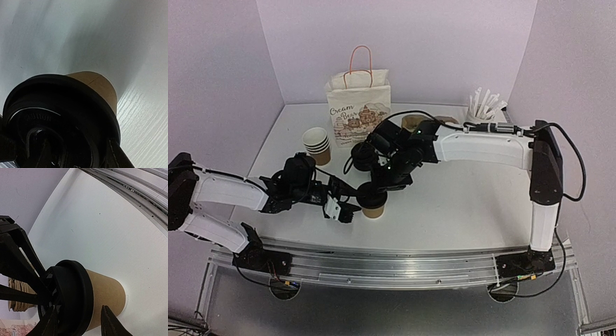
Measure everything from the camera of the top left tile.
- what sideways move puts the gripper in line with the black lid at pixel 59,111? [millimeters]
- Left: 10 mm.
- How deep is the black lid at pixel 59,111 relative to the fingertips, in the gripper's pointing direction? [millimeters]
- 5 mm.
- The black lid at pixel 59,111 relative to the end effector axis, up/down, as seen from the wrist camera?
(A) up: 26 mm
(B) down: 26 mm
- (A)
